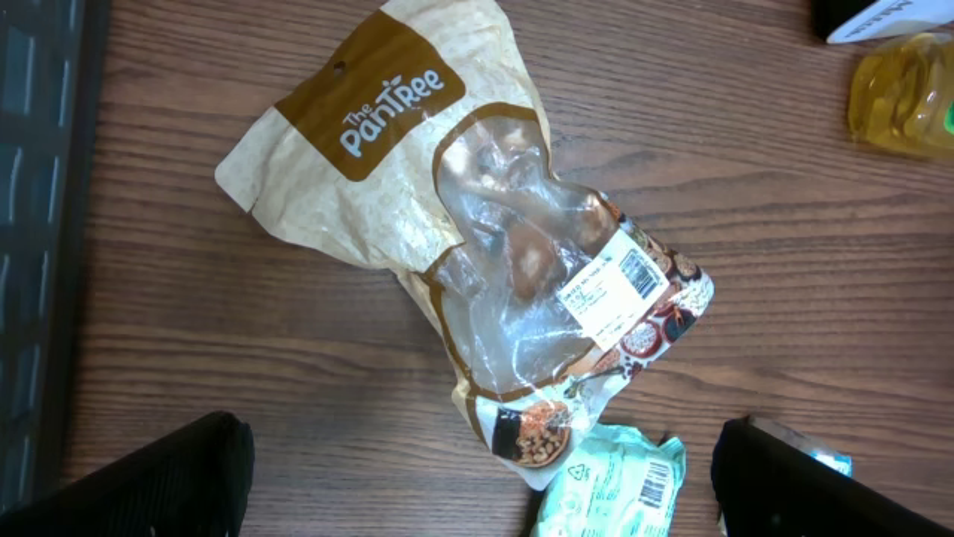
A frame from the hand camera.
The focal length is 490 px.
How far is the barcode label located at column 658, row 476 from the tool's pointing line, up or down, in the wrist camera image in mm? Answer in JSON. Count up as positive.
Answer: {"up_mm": -146}
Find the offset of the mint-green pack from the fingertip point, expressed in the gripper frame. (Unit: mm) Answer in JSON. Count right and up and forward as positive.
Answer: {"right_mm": 75, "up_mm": -145, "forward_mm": 112}
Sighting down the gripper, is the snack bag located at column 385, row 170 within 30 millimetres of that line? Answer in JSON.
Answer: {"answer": false}
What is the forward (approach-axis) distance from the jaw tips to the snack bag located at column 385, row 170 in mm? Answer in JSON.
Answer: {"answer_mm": 126}
